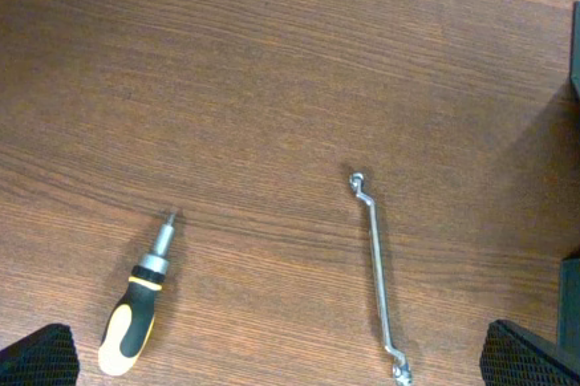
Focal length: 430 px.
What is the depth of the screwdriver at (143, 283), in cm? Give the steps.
True size: about 11.9 cm
Endpoints: (112, 374), (168, 215)
Size in the image = sqrt((168 - 112)^2 + (374 - 215)^2) = 169 px
Distance from the camera = focal length * true size / size in the image = 430 * 11.9 / 169 = 30.3 cm
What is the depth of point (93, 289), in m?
0.33
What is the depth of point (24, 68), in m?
0.36
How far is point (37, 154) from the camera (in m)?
0.35
